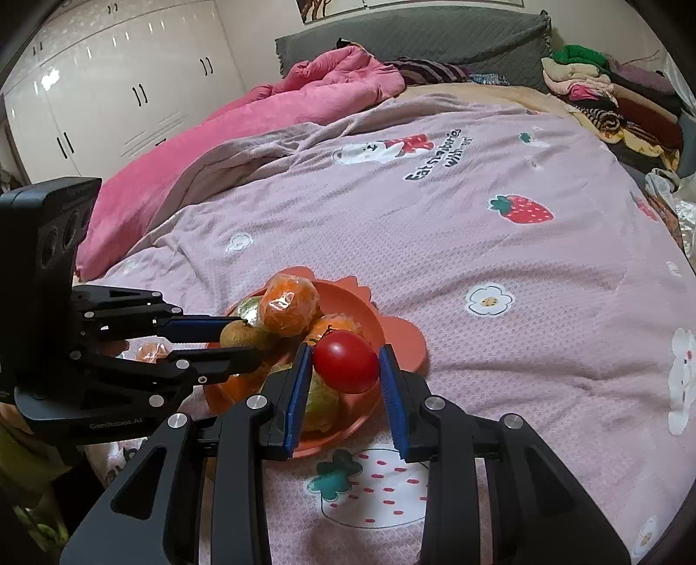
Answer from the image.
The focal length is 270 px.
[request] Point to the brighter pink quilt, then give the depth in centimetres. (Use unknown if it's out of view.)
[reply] (278, 108), 52.6 centimeters
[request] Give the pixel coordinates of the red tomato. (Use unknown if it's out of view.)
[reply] (345, 361)
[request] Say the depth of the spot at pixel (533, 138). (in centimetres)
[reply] Approximately 36.9 centimeters
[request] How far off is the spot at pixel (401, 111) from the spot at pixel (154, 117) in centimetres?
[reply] Approximately 235.9 centimeters
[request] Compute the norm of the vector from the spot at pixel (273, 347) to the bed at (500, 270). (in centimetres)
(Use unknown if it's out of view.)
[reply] Approximately 17.7 centimeters
